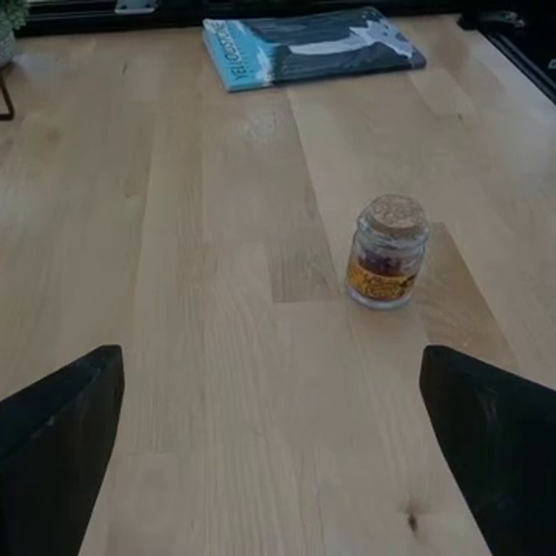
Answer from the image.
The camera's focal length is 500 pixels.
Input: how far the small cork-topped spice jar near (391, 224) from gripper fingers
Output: around 17.9 centimeters
